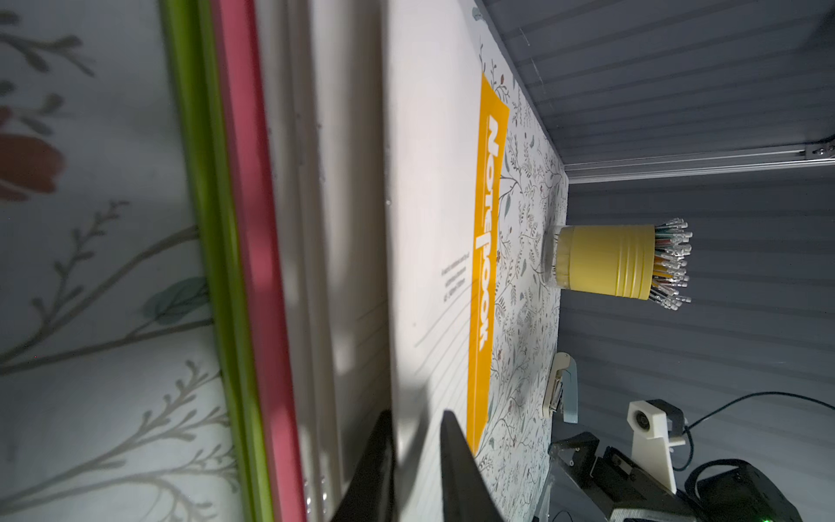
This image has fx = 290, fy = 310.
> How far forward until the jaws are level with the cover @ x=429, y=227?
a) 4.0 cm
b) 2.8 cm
b
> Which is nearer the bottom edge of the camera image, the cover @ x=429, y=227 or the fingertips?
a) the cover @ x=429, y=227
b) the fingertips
b
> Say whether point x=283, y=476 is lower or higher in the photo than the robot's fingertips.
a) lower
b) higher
a
